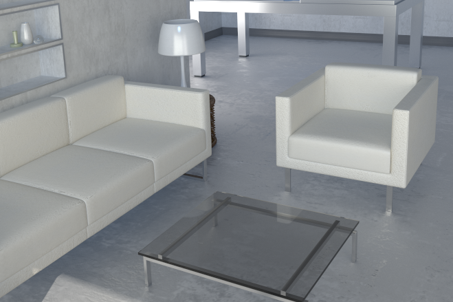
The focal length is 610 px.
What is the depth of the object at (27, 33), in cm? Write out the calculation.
Edge pixels: (23, 22), (28, 44)
True size ≈ 14.0 cm
Apparent size = √((28 - 23)² + (44 - 22)²) = 23 px
Depth = focal length · true size / apparent size = 610 · 14.0 / 23 = 371.3 cm
